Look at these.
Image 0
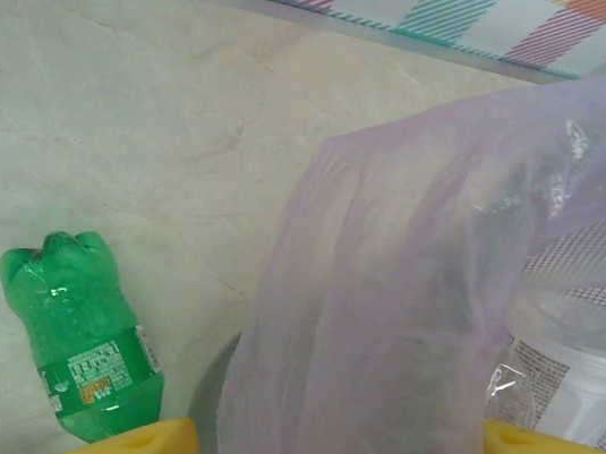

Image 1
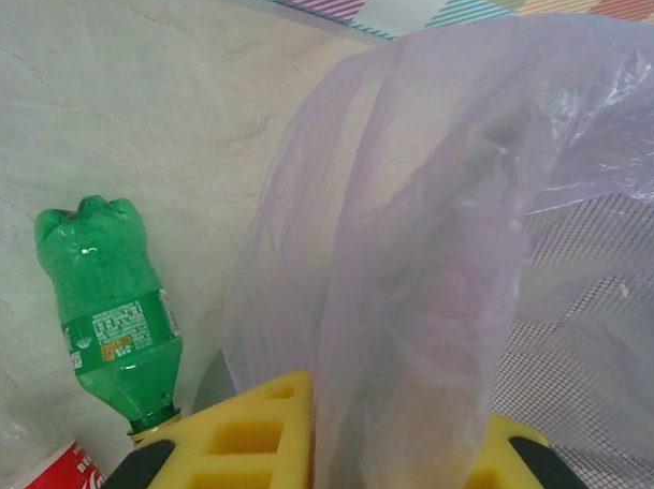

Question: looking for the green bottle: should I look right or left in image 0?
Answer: left

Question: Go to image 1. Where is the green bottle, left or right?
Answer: left

